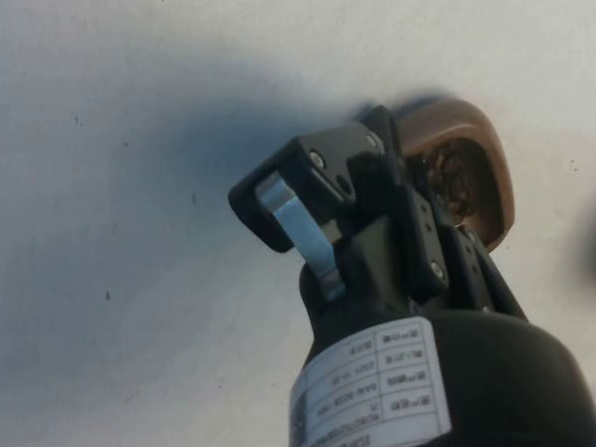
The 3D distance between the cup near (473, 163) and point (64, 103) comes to 17 cm.
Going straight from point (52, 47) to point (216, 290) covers 14 cm.
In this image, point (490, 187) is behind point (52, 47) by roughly 5 cm.
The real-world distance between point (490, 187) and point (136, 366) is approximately 21 cm.
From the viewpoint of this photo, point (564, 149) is 29 cm away.
